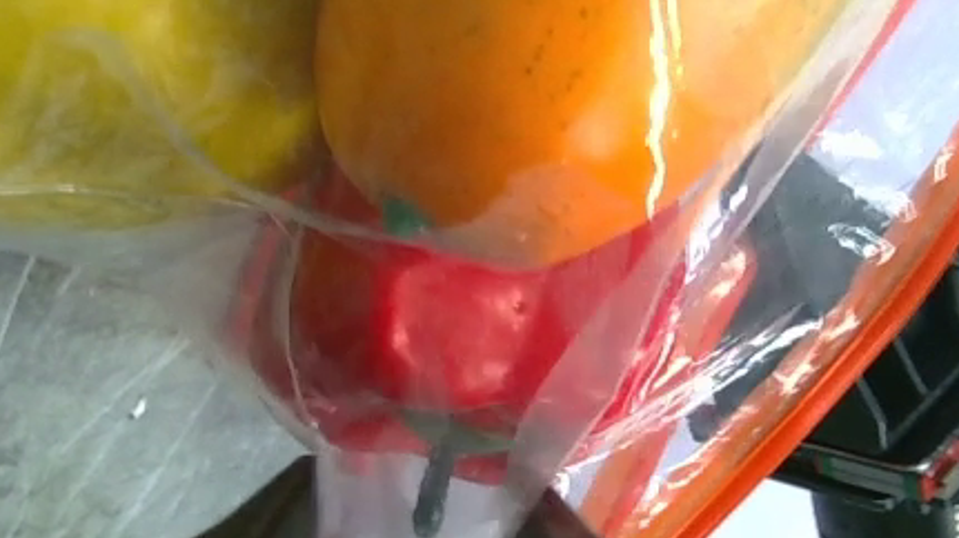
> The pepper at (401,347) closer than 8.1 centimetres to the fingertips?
Yes
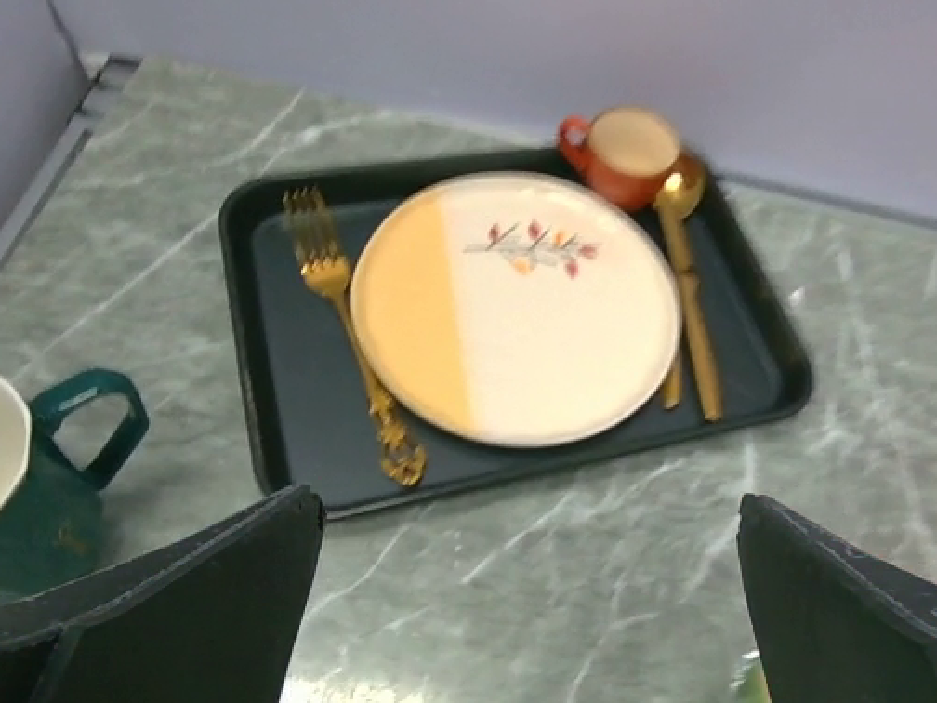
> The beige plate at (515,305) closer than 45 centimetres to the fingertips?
Yes
